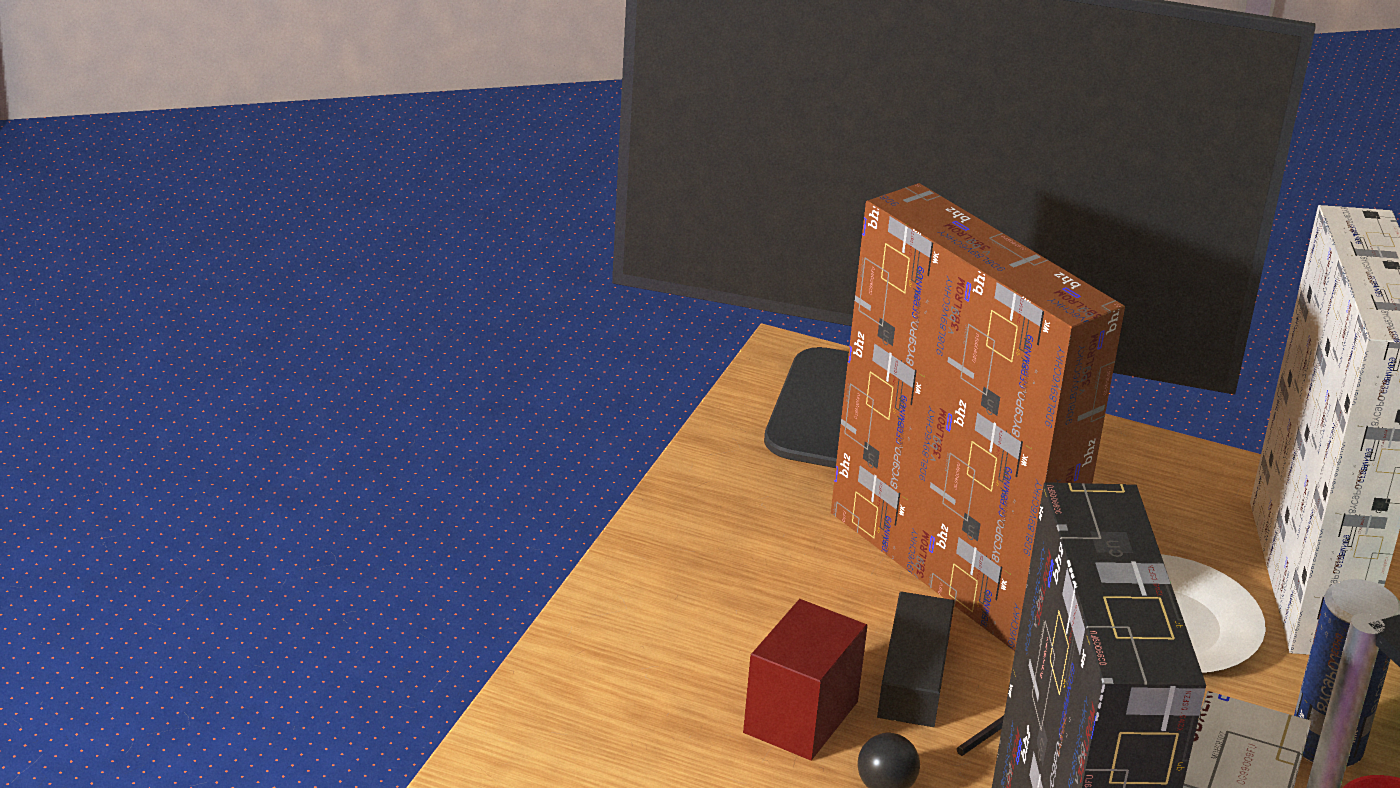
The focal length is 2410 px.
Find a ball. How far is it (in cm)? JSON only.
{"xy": [888, 762], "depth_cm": 162.8}
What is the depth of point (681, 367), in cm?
327.1
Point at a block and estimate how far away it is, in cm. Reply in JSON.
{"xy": [916, 659], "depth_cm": 172.7}
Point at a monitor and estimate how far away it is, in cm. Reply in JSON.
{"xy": [973, 116], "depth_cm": 187.4}
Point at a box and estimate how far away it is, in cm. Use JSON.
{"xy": [966, 398], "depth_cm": 174.9}
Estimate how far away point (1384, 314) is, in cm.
169.1
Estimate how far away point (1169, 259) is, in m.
1.90
